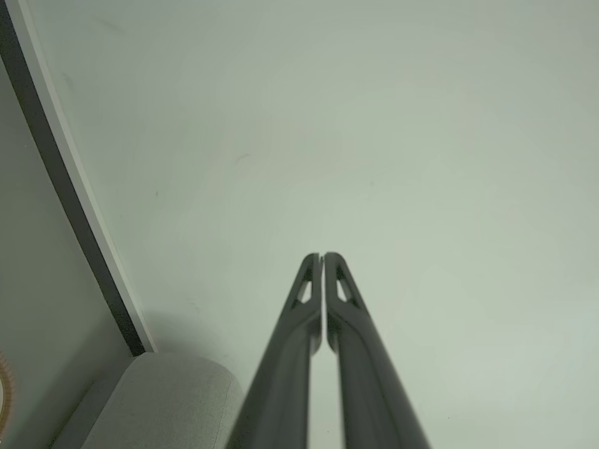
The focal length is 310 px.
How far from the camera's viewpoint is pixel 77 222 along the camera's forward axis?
644 millimetres

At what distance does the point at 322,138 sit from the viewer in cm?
54.1

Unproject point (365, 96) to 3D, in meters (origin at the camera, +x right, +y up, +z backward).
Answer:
(0.109, 0.211, -0.504)

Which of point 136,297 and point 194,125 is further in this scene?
point 136,297

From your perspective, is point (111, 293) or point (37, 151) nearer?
point (37, 151)

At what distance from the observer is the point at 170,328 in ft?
2.607

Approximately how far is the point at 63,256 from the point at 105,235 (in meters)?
0.086

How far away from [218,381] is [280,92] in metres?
0.587

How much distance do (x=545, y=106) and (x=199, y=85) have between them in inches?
22.76

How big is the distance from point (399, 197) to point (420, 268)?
18.7 centimetres

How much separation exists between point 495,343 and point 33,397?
3.401 ft

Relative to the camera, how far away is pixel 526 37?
0.446 metres

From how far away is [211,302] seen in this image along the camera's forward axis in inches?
29.26

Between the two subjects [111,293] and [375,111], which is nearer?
[375,111]

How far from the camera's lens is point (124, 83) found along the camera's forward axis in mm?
514

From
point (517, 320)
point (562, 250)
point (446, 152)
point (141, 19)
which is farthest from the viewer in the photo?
point (517, 320)

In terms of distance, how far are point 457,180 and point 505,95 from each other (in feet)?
0.517

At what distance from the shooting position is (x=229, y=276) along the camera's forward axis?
699 mm

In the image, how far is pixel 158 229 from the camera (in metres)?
0.649

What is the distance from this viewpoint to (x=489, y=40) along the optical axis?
0.453 metres

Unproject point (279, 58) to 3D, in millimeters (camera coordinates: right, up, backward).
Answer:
(-31, 259, -484)

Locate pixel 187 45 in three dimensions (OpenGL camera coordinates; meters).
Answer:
(-0.173, 0.276, -0.483)

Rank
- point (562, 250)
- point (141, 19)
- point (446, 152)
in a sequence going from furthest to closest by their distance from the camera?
point (562, 250) → point (446, 152) → point (141, 19)
